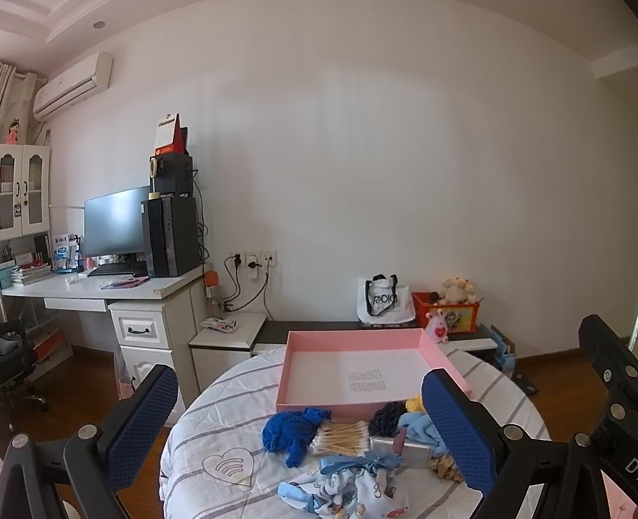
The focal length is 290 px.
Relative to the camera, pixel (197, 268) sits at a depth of 1488 millimeters.
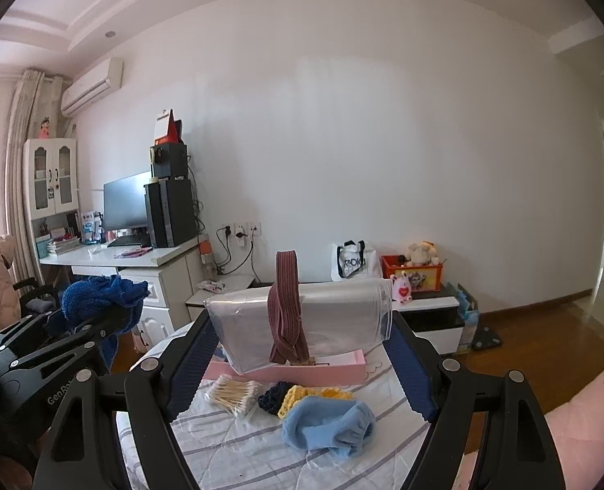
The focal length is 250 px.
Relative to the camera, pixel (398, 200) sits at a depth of 1448 millimeters.
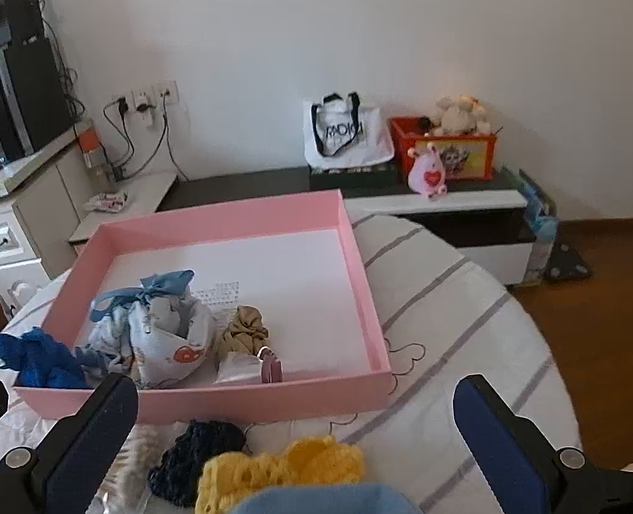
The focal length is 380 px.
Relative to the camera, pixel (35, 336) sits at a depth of 228 millimeters.
